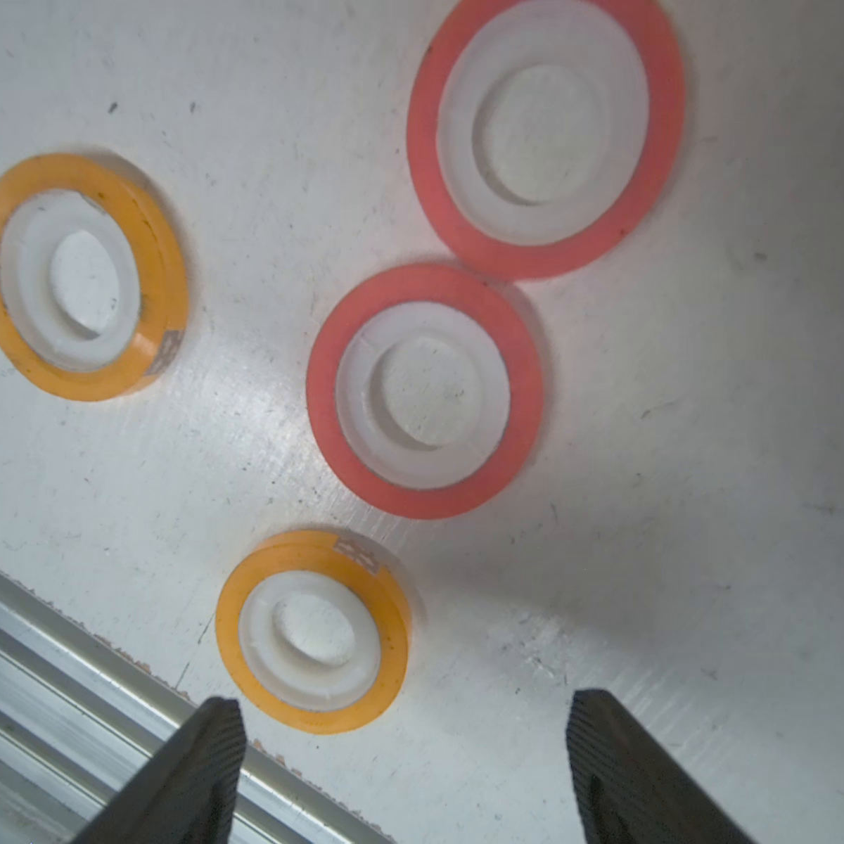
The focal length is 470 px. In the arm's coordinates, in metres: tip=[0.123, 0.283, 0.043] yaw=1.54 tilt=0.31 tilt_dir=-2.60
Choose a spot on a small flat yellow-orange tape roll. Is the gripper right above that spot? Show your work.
Small flat yellow-orange tape roll: pixel (311, 632)
Spot straight below the gripper: (406, 625)
Gap right in the image ≈ -0.027 m
Gap up in the image ≈ -0.008 m
Image right, in the arm's axes = (cos(yaw), sin(yaw)) = (cos(1.54), sin(1.54)) = (0.031, 1.000)
Image up, in the arm's axes = (-sin(yaw), cos(yaw)) = (-1.000, 0.031)
Move = gap right × image right + gap up × image up = -0.027 × (0.031, 1.000) + (-0.008) × (-1.000, 0.031) = (0.007, -0.027) m
New position = tip + move = (0.123, 0.283) + (0.007, -0.027) = (0.130, 0.256) m
Length of the move = √(0.007² + (-0.027)²) = 0.028 m
Lined up (within 0.02 m)? 0.028 ≥ 0.02, so no
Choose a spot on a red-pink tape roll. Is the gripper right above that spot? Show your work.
Red-pink tape roll: pixel (425, 390)
Spot straight below the gripper: (406, 625)
Gap right in the image ≈ 0.002 m
Gap up in the image ≈ 0.057 m
Image right, in the arm's axes = (cos(yaw), sin(yaw)) = (cos(1.54), sin(1.54)) = (0.031, 1.000)
Image up, in the arm's axes = (-sin(yaw), cos(yaw)) = (-1.000, 0.031)
Move = gap right × image right + gap up × image up = 0.002 × (0.031, 1.000) + 0.057 × (-1.000, 0.031) = (-0.057, 0.004) m
New position = tip + move = (0.123, 0.283) + (-0.057, 0.004) = (0.066, 0.287) m
Length of the move = √((-0.057)² + 0.004²) = 0.057 m
Lined up (within 0.02 m)? 0.057 ≥ 0.02, so no
